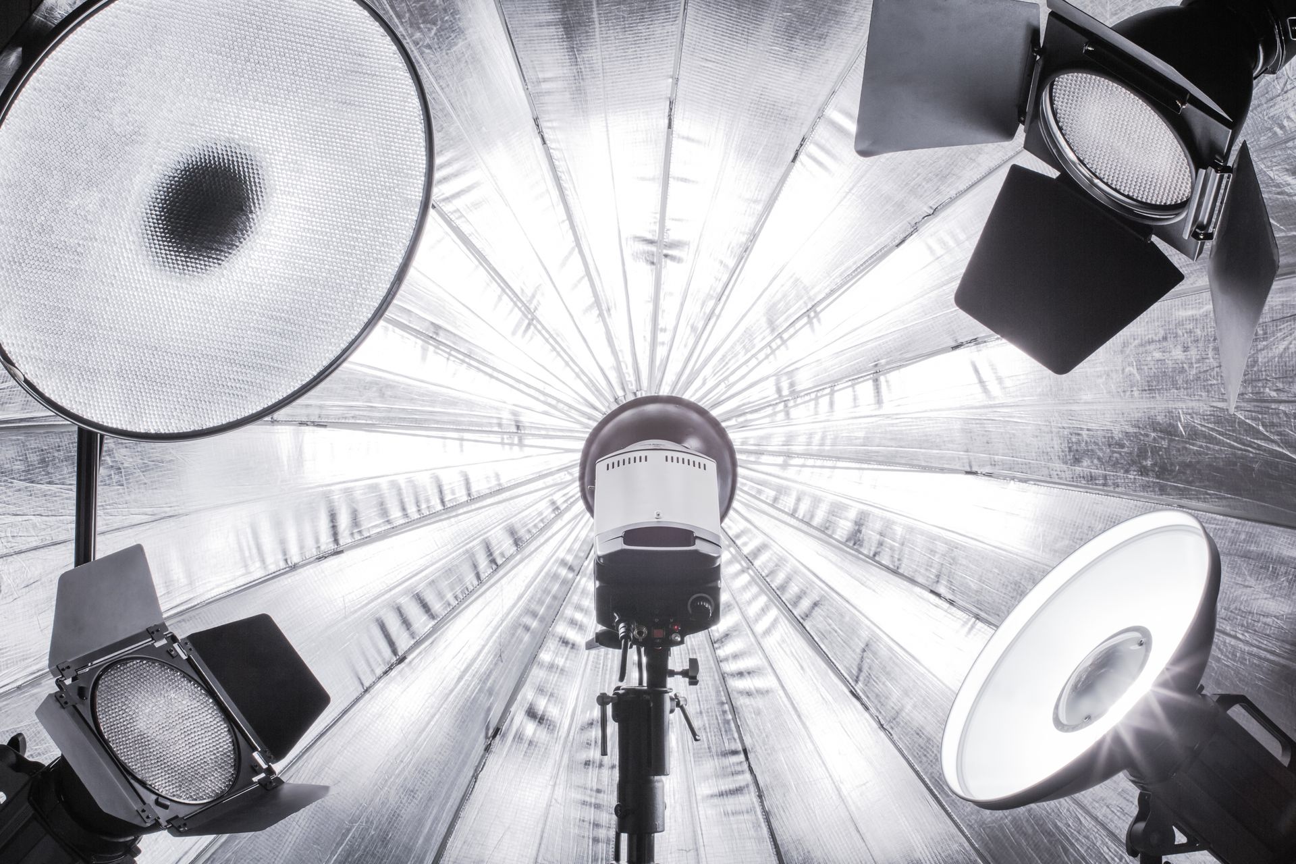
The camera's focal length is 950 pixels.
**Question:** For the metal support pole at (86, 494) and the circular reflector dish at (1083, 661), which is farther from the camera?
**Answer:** the circular reflector dish

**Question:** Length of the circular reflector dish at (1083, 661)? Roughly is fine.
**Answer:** 42cm

